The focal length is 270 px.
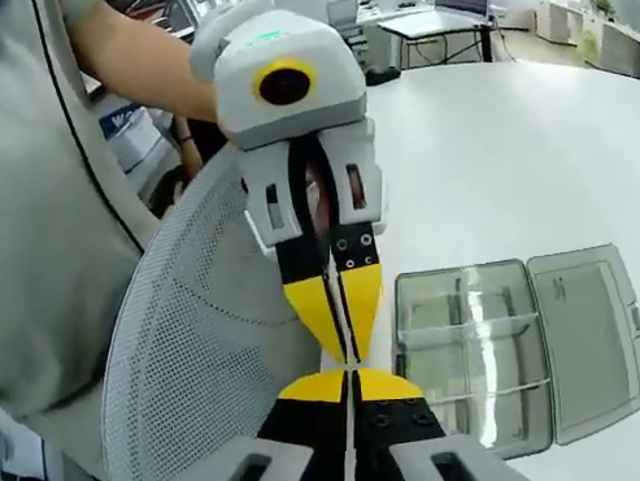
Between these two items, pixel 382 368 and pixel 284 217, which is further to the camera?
pixel 382 368

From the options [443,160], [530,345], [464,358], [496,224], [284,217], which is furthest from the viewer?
[443,160]

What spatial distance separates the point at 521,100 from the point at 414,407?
1.918 feet

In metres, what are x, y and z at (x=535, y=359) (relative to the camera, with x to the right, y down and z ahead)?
(0.169, 0.094, 0.151)

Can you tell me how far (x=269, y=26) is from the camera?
0.094m

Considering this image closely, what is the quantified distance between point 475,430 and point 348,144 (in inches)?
9.34

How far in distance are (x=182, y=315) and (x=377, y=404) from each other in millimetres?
216

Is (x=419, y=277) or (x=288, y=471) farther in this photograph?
(x=419, y=277)

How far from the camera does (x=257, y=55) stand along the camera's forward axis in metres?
0.092

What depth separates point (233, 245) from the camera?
0.285m

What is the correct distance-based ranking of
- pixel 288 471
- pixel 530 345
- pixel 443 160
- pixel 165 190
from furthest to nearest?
1. pixel 165 190
2. pixel 443 160
3. pixel 530 345
4. pixel 288 471

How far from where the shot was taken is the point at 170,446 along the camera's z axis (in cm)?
16.6

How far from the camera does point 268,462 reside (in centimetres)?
5.0

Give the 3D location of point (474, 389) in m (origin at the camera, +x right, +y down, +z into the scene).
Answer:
(0.129, 0.126, 0.180)

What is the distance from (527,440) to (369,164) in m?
0.243

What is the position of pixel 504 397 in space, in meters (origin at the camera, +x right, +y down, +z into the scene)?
(0.152, 0.132, 0.163)

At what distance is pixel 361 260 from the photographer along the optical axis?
0.132 metres

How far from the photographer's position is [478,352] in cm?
19.7

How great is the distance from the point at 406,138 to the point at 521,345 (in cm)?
35.2

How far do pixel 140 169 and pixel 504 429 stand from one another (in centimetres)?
163.4

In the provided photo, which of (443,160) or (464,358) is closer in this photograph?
(464,358)

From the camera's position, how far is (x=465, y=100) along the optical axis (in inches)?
17.08

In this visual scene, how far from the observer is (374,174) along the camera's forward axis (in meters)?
0.140
